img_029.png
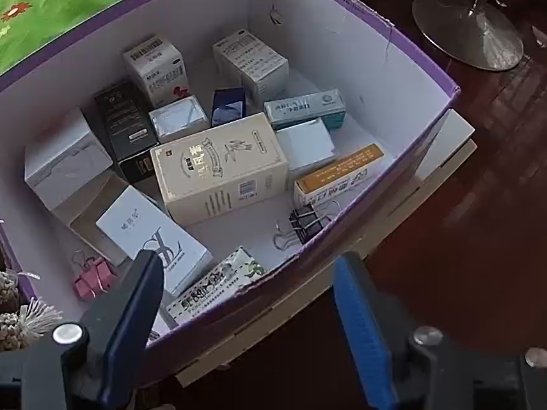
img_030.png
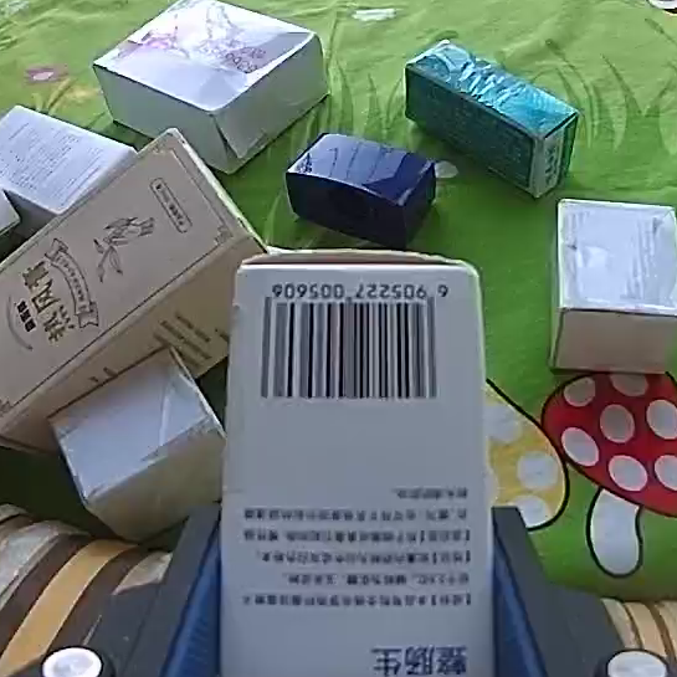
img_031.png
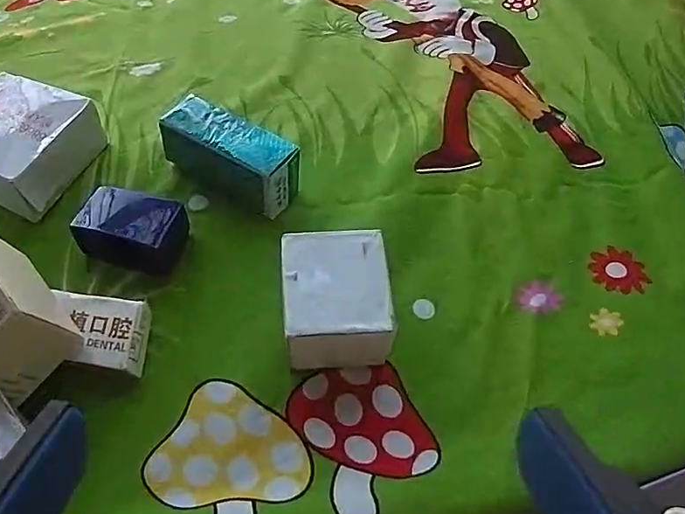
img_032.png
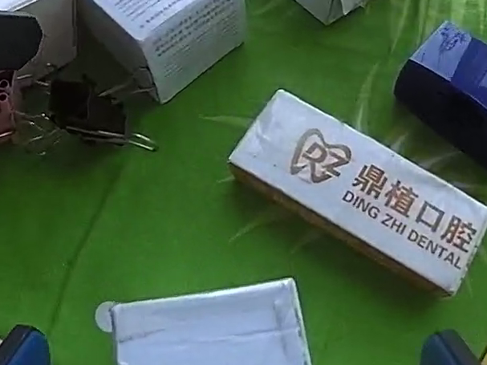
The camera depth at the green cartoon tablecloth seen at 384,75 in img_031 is 32 centimetres.
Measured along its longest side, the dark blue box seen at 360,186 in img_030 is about 5 centimetres.
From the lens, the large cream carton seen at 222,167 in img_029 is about 29 centimetres away.
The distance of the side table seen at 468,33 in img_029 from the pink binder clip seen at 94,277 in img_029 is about 133 centimetres.
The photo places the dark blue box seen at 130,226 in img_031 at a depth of 23 centimetres.
